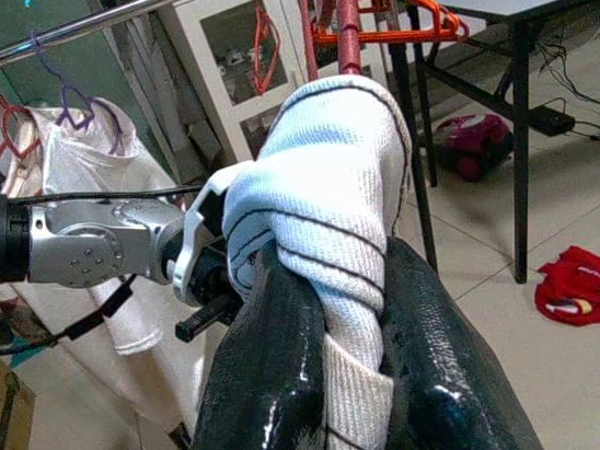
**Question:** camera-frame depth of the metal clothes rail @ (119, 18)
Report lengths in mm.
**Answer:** Looks like 643 mm.

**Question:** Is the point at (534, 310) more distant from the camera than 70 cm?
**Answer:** Yep

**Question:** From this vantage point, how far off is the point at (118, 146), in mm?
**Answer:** Maybe 745 mm.

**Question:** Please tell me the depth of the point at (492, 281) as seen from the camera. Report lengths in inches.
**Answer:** Roughly 47.0 in.

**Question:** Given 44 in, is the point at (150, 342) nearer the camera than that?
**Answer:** Yep

